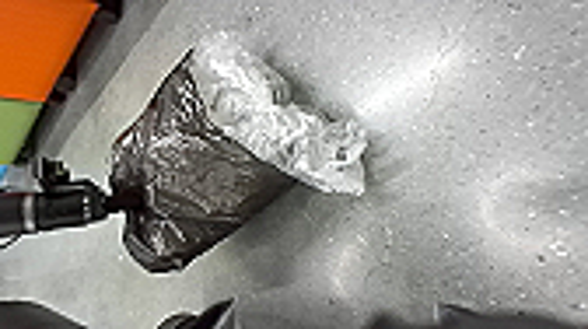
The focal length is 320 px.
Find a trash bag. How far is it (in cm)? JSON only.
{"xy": [204, 187], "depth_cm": 45.8}
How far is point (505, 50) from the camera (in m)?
0.377
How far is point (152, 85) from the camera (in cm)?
89.1
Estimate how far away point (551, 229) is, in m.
0.343
